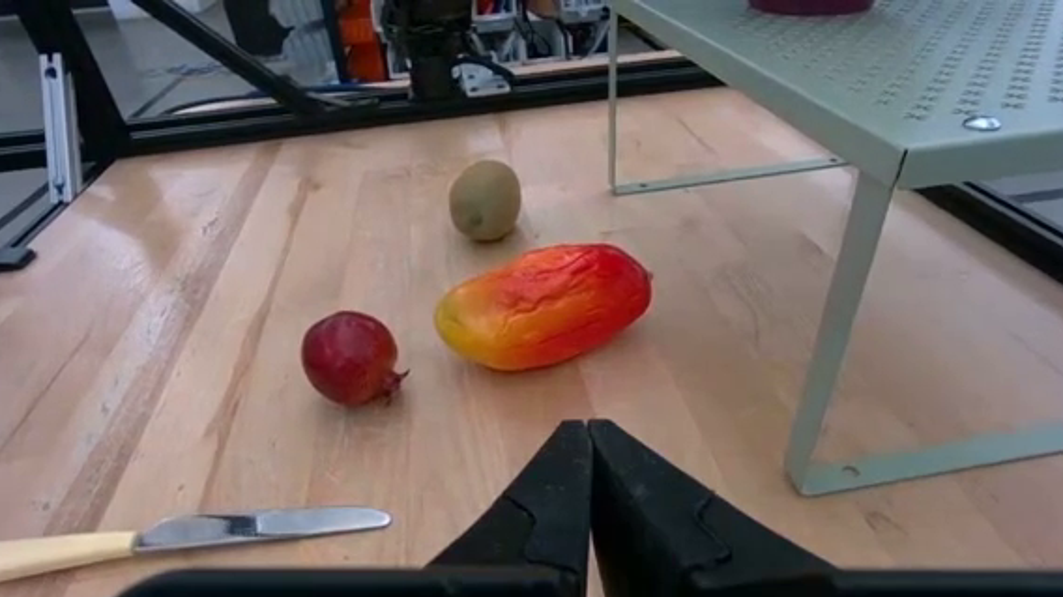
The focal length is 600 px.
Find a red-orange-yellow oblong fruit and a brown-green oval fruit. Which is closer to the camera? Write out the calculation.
Red-orange-yellow oblong fruit: at (541, 309), depth ~ 31.4 cm
Brown-green oval fruit: at (487, 189), depth ~ 43.3 cm
Comparison: 31.4 < 43.3
Closer to the camera: red-orange-yellow oblong fruit
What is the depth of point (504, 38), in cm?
221.7
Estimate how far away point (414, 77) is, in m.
0.68
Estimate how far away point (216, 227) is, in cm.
51.5
